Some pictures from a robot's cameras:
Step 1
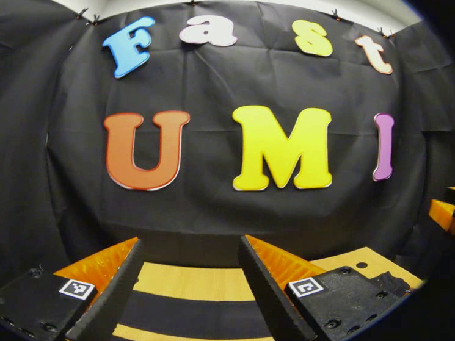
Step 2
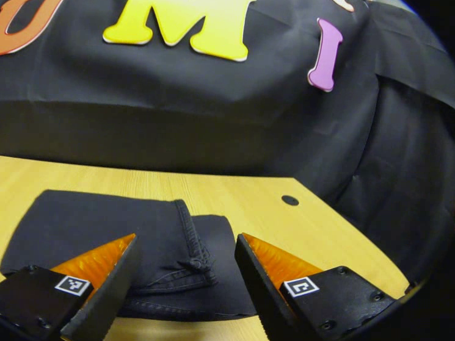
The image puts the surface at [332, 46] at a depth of 44.2 cm.
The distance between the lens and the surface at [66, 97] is 27.1 cm.
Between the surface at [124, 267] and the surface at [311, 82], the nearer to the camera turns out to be the surface at [124, 267].
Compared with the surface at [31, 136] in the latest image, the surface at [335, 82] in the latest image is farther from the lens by 26.3 cm.
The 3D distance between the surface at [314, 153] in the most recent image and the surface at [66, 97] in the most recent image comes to 75.8 cm.
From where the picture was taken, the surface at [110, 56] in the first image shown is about 51.7 cm away.
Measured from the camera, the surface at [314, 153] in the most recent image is 65.8 cm away.
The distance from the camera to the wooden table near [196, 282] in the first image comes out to 47.6 cm.
